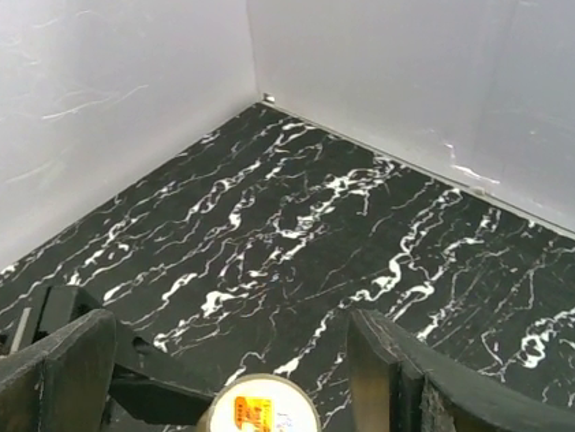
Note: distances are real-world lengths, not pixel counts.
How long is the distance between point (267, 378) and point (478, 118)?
60.9 centimetres

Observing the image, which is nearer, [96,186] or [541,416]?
[541,416]

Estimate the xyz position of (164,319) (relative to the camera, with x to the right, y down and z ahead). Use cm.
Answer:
(-14.2, 11.9, 60.7)

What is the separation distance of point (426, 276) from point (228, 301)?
9.17 inches

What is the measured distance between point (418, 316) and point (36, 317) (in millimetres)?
469

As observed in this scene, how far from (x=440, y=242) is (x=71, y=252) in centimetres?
47.5

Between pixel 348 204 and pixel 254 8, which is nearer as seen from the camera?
pixel 348 204

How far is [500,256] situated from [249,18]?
535 millimetres

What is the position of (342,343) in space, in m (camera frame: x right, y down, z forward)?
(0.058, 0.137, 0.571)

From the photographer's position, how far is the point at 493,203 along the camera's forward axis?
71.8cm

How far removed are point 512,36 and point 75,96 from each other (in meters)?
0.537

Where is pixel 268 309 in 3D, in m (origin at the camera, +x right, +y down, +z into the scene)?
(-0.022, 0.108, 0.610)

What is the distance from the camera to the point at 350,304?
60.9cm

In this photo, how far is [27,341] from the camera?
0.189 m

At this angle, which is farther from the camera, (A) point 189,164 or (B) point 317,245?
(A) point 189,164

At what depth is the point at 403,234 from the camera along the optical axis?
685 mm

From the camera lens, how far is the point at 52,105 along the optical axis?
0.682 meters

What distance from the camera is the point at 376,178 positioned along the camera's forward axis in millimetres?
770

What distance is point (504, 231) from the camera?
0.679m

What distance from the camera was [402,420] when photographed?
0.095 metres

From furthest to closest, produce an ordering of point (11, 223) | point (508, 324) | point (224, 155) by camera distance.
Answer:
point (224, 155) → point (11, 223) → point (508, 324)

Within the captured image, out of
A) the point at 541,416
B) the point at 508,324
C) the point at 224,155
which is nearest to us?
the point at 541,416

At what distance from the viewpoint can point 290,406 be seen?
0.184 meters
